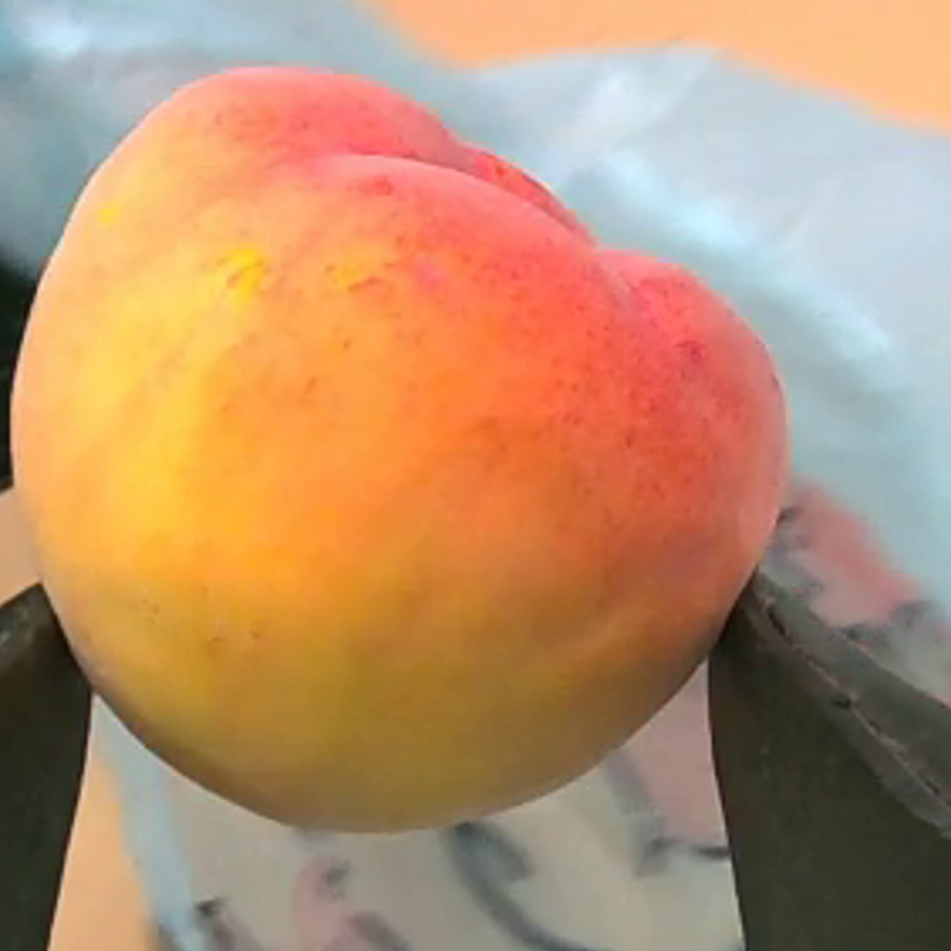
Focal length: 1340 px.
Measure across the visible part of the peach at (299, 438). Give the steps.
Physical size: about 6.9 cm
Edge pixels: (44, 279), (684, 679)
Size in pixels = sqrt((684 - 44)^2 + (679 - 279)^2) = 755 px
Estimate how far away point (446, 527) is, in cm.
10.5
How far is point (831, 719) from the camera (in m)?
0.099
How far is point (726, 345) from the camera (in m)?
0.133
